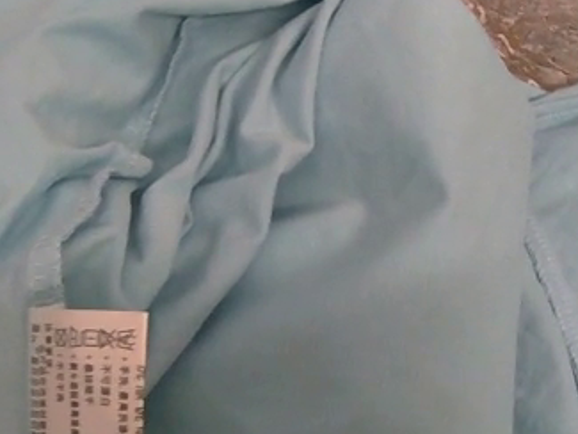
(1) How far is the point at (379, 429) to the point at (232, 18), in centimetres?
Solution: 12.8 centimetres
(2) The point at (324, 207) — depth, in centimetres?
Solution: 17.9 centimetres
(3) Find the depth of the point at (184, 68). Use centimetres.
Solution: 21.0 centimetres
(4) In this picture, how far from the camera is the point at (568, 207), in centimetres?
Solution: 22.7 centimetres
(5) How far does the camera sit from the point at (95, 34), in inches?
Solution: 7.9 inches
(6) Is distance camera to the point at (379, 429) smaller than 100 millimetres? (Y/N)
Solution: N
